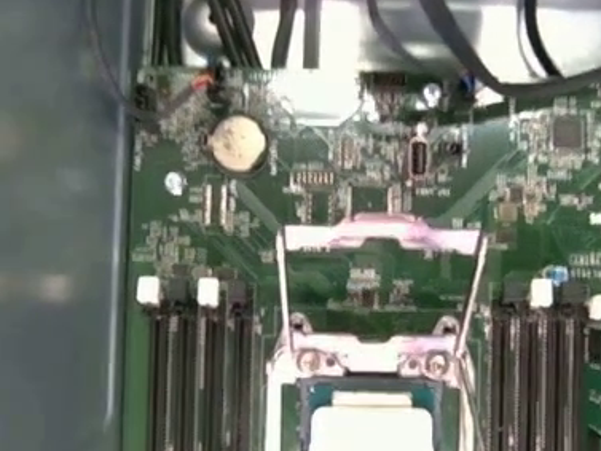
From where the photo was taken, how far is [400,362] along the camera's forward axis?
8.77 inches

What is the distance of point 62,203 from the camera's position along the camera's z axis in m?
0.19

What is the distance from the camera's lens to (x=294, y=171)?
0.24 m

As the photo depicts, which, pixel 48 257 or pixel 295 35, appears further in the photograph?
pixel 295 35

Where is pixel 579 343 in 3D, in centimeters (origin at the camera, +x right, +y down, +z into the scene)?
(10.0, 4.2, 21.8)

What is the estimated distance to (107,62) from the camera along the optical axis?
22.6cm

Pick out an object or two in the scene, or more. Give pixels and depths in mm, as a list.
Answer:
- motherboard socket (298, 362): 223 mm

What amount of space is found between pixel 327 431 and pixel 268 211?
0.08 meters

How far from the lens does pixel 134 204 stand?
0.24 metres

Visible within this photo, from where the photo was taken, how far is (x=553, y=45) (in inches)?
9.83

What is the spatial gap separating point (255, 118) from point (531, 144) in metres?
0.10

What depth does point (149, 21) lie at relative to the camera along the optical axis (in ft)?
0.86

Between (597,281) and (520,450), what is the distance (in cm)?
6.9

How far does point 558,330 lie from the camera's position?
0.721 ft

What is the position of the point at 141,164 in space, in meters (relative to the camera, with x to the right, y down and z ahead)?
(-0.059, -0.022, 0.242)

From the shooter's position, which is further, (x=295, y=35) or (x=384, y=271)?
(x=295, y=35)

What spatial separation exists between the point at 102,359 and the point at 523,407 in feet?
0.49
